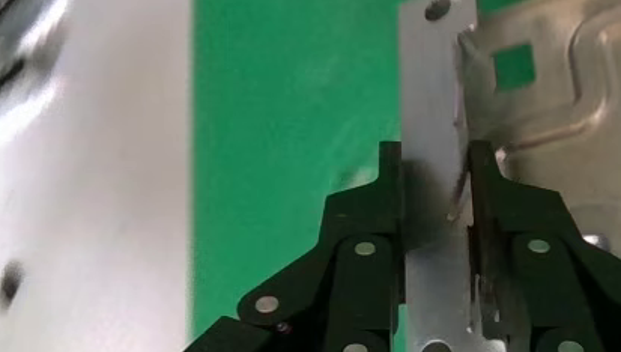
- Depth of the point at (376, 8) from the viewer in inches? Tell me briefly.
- Around 9.4 inches.
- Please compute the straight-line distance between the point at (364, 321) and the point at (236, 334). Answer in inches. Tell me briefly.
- roughly 0.8 inches
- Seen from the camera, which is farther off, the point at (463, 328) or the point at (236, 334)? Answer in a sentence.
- I'd go with the point at (463, 328).
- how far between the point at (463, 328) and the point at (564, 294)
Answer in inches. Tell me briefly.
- Somewhere around 1.6 inches.
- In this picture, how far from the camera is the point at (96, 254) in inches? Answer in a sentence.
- The depth is 20.4 inches.
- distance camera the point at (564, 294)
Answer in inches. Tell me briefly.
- Looks like 4.1 inches.
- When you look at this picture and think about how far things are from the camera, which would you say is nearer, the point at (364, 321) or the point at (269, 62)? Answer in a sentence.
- It looks like the point at (364, 321) is nearer.
